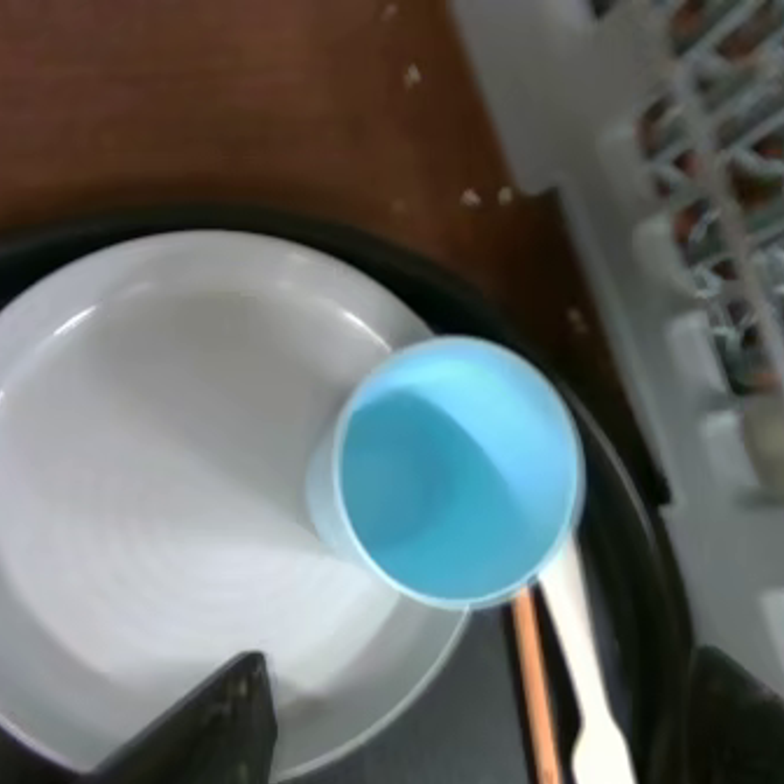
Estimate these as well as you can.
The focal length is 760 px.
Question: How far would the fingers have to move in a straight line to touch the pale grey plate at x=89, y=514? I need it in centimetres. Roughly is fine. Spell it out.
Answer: twenty-one centimetres

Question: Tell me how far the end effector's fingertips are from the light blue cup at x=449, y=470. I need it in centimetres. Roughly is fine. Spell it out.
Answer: twenty centimetres

